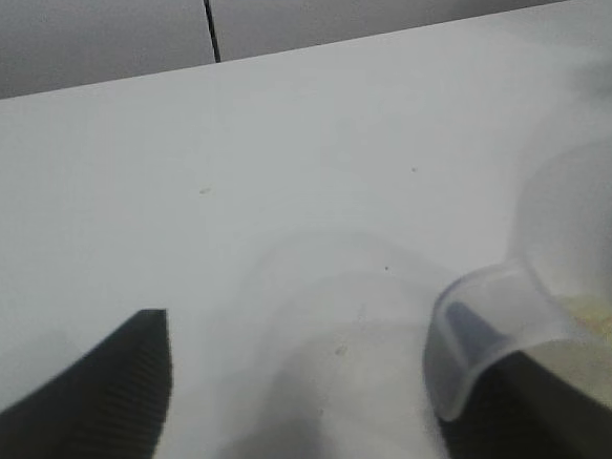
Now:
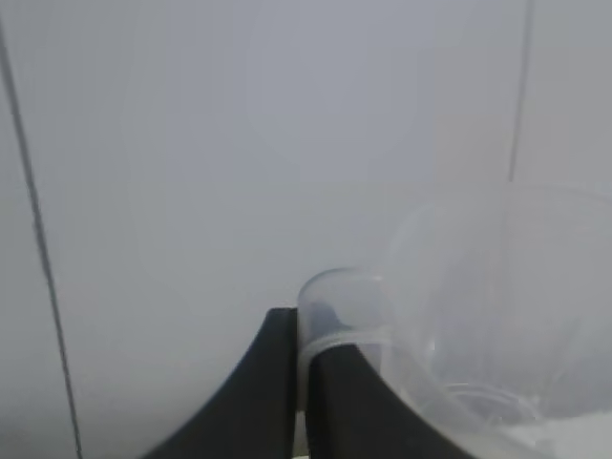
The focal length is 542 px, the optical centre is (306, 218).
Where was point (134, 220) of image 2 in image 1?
out of view
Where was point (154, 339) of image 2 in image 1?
out of view
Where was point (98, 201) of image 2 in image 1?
out of view
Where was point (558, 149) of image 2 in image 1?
out of view
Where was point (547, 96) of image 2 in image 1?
out of view
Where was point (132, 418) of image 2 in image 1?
[260, 10]
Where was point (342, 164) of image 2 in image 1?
out of view
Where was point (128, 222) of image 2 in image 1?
out of view
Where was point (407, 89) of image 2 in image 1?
out of view
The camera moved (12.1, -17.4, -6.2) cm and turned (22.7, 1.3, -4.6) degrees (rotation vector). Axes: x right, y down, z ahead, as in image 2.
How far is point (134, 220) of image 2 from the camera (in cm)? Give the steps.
Same point in image 1: out of view, so can't triangulate
Estimated depth ≈ 43.4 cm
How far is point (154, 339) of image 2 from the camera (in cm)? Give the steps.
Same point in image 1: out of view, so can't triangulate
Estimated depth ≈ 47.1 cm
